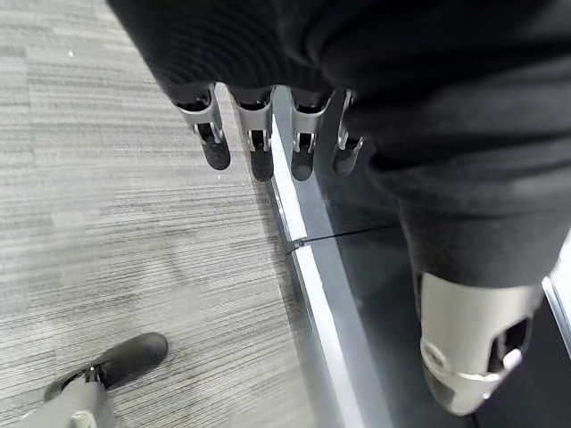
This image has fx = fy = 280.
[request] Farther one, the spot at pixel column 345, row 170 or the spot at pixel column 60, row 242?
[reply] spot at pixel column 60, row 242
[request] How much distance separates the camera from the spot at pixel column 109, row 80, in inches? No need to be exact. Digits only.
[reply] 23
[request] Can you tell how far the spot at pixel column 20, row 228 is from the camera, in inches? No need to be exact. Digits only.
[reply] 18
